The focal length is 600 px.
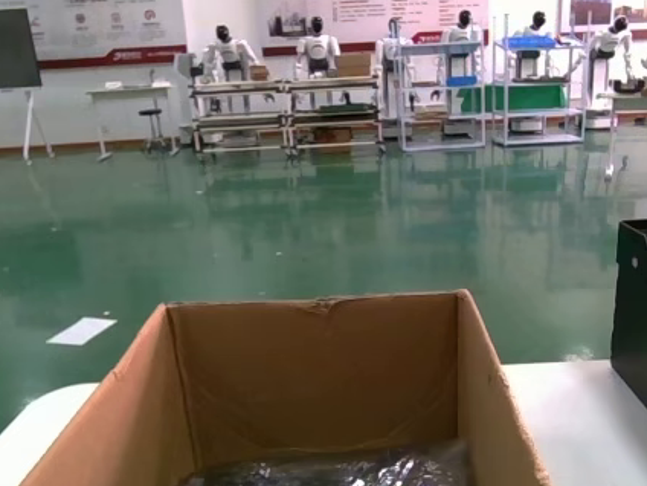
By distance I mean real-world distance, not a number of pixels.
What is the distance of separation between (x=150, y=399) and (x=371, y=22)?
22.447 ft

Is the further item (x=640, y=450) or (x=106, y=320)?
(x=106, y=320)

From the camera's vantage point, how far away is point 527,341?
92.96 inches

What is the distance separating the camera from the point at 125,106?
6.780 metres

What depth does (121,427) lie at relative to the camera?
0.392 meters

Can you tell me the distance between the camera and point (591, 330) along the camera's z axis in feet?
7.886

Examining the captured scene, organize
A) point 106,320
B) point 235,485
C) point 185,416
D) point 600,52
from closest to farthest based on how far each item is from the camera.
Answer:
point 235,485 → point 185,416 → point 106,320 → point 600,52

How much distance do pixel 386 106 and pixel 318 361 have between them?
6196 mm

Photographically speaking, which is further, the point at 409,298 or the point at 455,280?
the point at 455,280

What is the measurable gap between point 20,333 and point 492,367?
2.775 metres

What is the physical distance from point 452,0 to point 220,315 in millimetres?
6939

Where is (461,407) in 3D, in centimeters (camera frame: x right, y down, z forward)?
(11.0, 13.1, 46.9)

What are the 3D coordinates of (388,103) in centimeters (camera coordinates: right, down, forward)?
(69.9, -149.2, 643.3)

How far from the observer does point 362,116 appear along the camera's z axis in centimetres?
633.6

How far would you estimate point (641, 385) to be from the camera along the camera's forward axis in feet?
1.860

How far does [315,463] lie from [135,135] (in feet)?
22.634

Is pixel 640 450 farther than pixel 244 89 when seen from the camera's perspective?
No

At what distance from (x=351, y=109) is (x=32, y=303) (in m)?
4.110

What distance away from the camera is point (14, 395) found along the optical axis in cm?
220.4

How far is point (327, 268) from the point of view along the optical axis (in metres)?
3.258

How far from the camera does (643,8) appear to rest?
6420mm

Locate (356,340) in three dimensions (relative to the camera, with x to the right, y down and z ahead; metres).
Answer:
(0.027, 0.077, 0.476)

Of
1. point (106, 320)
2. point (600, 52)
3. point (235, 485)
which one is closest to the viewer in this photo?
point (235, 485)
